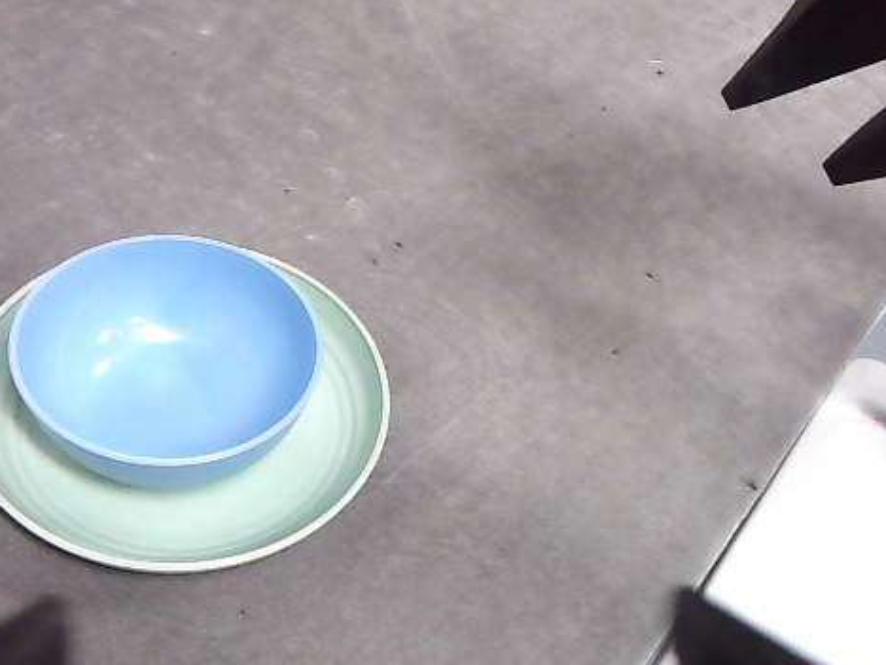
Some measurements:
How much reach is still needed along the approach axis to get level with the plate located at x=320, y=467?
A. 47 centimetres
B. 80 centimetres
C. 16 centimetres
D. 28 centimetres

D. 28 centimetres

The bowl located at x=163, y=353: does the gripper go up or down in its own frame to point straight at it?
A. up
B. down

B. down

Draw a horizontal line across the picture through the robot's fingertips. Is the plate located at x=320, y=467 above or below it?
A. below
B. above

B. above

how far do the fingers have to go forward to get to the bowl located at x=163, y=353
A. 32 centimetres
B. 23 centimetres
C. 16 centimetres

A. 32 centimetres

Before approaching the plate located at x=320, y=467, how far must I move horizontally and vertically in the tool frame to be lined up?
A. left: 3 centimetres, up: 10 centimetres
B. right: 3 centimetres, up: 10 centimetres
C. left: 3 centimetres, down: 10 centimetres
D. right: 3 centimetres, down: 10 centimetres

C. left: 3 centimetres, down: 10 centimetres

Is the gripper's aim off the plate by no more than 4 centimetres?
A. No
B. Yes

A. No

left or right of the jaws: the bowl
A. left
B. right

A. left

